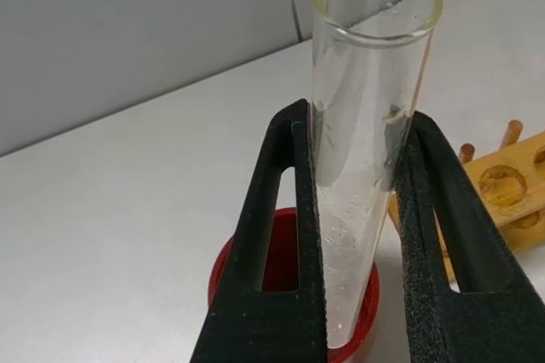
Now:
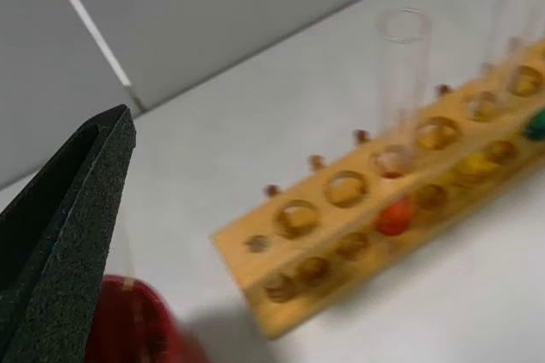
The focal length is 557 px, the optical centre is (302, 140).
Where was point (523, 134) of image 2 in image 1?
out of view
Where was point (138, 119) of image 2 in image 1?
[294, 45]
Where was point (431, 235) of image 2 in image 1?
out of view
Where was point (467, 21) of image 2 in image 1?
out of view
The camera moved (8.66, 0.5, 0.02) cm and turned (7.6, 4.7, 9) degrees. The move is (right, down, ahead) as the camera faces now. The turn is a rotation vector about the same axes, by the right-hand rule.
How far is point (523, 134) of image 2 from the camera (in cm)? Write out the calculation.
Match in image 1: out of view, so can't triangulate
Depth by eye: about 37.0 cm
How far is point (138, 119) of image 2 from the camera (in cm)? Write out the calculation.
Match in image 1: (294, 45)
Lens distortion: small
Corrected for the turn = (294, 45) rotated by (-7.6, -4.7, -9) degrees = (240, 125)
Disparity in x = 240 - 138 = 102 px
Pixels from centre = 240 - 302 = -62 px
Depth = (focal length * move right - pixels from centre * move ahead) / disparity = (557 * 8.66 - (-62) * 0.02) / 102 = (4823.62 - (-1.24)) / 102 = 4824.86 / 102 = 47.3 cm
